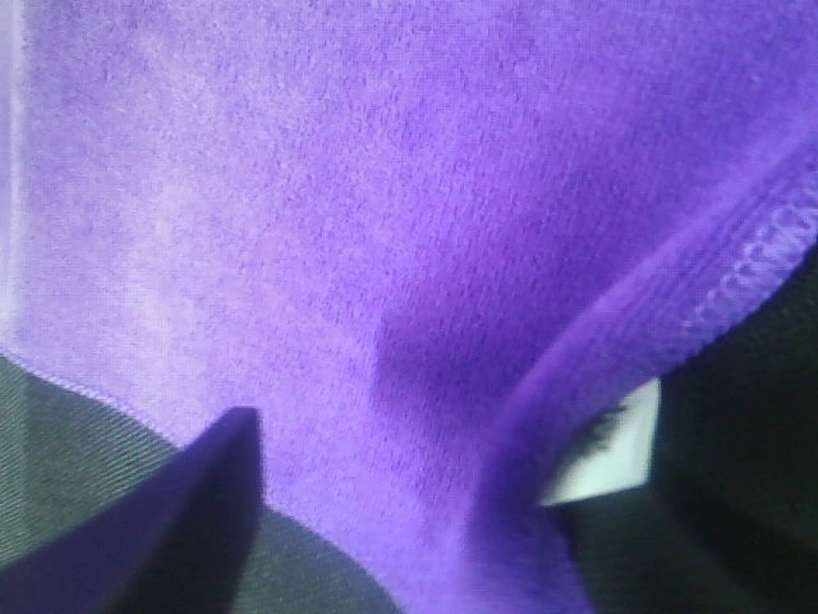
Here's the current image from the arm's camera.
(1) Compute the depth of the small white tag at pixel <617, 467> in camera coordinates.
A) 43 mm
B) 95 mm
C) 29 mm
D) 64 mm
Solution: B
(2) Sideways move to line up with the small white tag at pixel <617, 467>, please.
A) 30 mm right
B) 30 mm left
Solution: A
